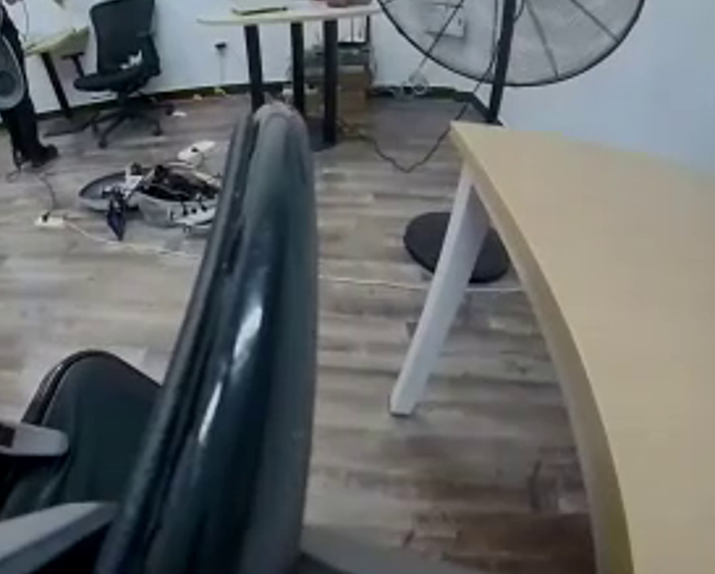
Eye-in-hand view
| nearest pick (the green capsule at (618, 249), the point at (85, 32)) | No green capsule visible |
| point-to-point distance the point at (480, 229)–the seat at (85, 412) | 0.7 m |
